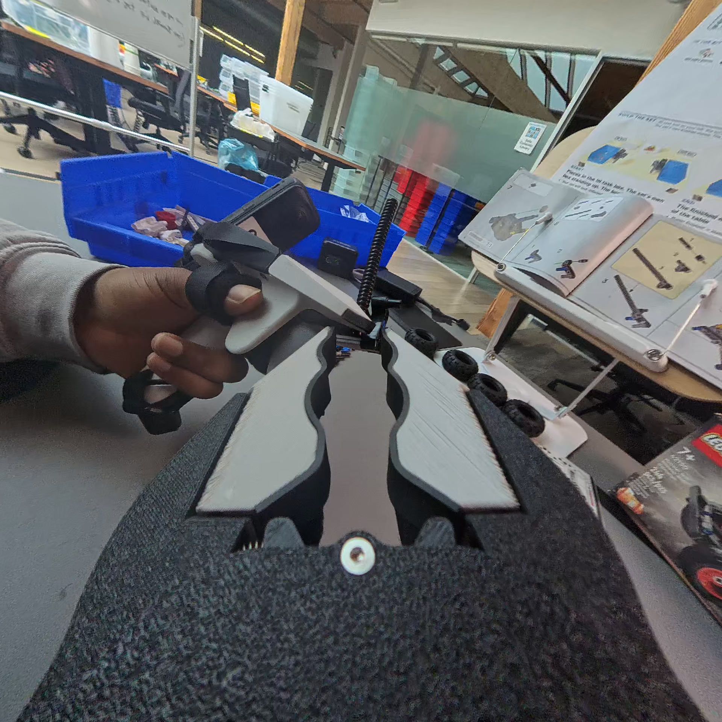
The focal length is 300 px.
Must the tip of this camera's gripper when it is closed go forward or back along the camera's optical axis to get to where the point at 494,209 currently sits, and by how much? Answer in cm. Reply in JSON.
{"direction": "forward", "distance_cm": 29.4}

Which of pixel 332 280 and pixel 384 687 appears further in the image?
pixel 332 280

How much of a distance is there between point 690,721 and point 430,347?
1.457 feet

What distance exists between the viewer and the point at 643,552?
312 millimetres

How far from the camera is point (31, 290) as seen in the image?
17.1 cm

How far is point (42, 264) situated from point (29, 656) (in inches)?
7.69

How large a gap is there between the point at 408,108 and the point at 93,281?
5.900m

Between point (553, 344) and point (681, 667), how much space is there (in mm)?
3553

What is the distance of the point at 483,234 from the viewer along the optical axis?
0.447m

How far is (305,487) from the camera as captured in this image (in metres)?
0.068

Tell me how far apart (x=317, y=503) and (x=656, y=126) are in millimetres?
562

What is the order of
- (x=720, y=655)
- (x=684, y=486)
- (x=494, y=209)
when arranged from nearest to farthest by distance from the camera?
(x=720, y=655) < (x=684, y=486) < (x=494, y=209)

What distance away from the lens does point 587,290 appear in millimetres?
353

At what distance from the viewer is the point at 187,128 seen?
3.425 meters

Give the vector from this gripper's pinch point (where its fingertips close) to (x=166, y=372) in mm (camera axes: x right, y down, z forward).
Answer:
(-117, 21, 30)

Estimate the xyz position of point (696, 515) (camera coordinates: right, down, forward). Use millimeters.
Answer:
(325, 150, 293)

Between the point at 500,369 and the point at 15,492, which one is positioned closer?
the point at 15,492

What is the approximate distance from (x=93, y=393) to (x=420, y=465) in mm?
282

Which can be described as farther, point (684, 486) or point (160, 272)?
point (684, 486)

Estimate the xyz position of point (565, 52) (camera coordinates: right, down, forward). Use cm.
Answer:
(209.2, -316.2, 310.0)

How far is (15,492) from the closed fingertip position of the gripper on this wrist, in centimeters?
22.2

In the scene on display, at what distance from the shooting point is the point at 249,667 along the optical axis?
0.040 m

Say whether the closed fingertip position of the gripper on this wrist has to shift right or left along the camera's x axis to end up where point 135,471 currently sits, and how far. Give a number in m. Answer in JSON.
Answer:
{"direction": "left", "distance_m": 0.154}

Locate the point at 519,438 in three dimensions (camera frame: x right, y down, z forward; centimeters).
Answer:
(4.2, 2.0, 7.9)

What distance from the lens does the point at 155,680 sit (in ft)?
0.129

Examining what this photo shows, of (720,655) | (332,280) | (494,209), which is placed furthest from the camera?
(332,280)

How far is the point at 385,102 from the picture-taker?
492.1cm
